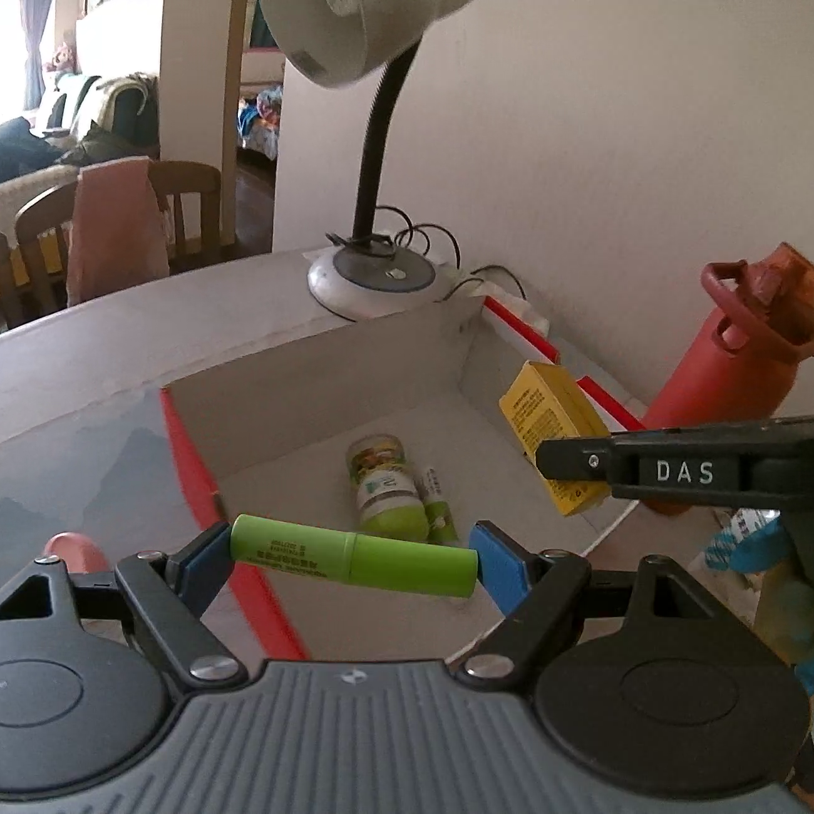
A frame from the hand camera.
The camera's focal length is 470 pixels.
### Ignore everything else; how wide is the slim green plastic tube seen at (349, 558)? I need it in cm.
Around 1.4 cm across.

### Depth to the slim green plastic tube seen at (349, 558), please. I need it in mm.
Its depth is about 124 mm.

